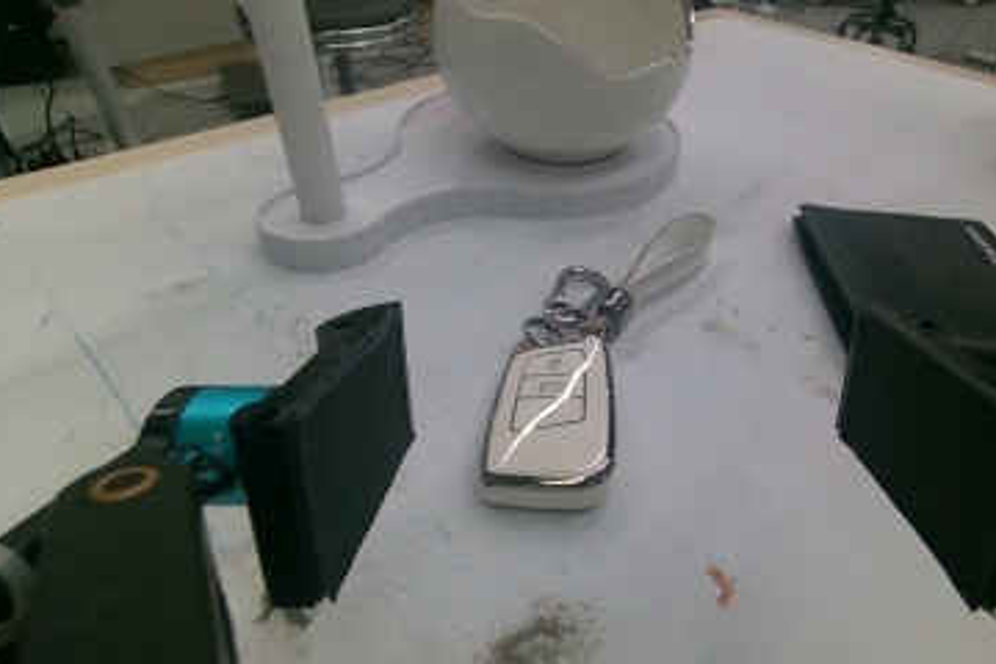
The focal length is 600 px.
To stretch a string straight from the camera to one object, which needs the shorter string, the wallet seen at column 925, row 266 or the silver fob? the silver fob
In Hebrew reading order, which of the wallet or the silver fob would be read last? the silver fob
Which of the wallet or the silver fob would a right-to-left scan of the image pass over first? the wallet
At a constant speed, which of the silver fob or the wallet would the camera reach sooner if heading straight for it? the silver fob
